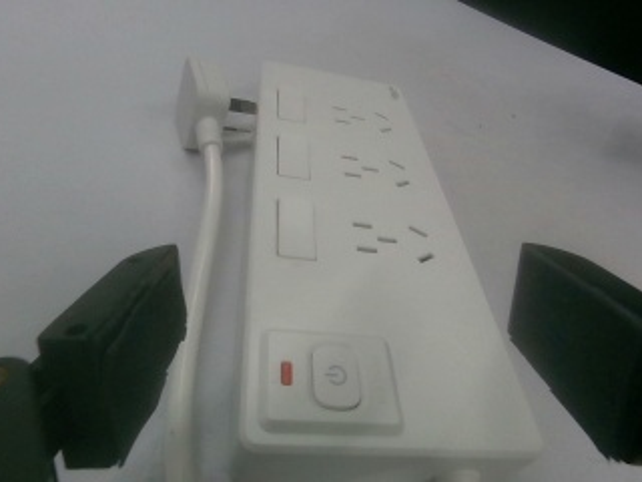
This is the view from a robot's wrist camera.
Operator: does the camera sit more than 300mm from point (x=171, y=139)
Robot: no
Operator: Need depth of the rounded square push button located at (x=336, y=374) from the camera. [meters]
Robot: 0.121m or so.
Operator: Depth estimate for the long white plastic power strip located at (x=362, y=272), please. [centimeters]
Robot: Approximately 15.2cm.
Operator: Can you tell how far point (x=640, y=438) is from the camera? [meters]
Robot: The camera is 0.071m from point (x=640, y=438).
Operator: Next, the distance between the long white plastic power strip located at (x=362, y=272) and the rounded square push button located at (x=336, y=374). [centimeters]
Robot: Approximately 4.2cm.
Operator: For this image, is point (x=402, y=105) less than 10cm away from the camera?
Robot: no
